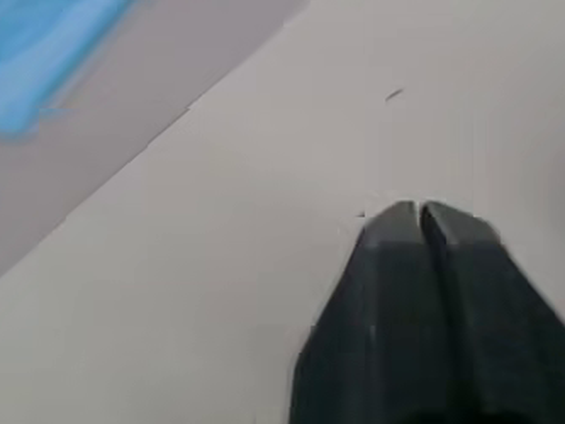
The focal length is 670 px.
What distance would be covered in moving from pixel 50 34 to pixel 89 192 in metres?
0.10

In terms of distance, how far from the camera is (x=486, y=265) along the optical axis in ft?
0.23

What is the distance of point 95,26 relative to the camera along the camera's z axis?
0.954ft

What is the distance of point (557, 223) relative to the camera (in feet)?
0.49

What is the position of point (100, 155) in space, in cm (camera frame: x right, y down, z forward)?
(-6.3, -2.0, 24.3)

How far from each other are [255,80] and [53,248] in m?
0.09

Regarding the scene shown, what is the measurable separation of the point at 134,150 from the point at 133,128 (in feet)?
0.04

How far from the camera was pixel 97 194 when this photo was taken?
0.756ft

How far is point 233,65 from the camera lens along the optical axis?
0.808 ft

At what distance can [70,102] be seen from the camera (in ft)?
0.88

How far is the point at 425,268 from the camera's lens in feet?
0.24

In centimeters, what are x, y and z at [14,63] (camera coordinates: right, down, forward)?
(-11.2, -6.3, 29.6)

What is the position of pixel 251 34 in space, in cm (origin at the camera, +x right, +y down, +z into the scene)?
(-1.1, -6.7, 25.4)

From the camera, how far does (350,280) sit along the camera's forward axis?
0.242ft

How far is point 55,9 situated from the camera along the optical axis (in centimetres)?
30.9
